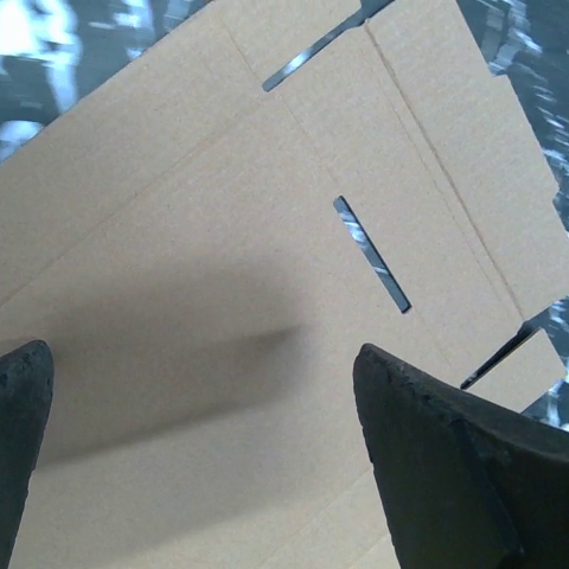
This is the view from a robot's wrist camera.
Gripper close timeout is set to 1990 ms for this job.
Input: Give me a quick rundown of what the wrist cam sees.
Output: A flat piece of brown cardboard with cut slots and crease lines fills most of the view, lying on a dark, shiny, wrinkled surface. Two dark gripper fingers come in from the lower left and lower right, and a soft shadow falls across the cardboard.
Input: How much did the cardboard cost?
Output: I can't tell the cost of the cardboard from a photo.
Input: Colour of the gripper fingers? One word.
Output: Black
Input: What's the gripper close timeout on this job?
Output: The gripper close timeout is 1990 ms.
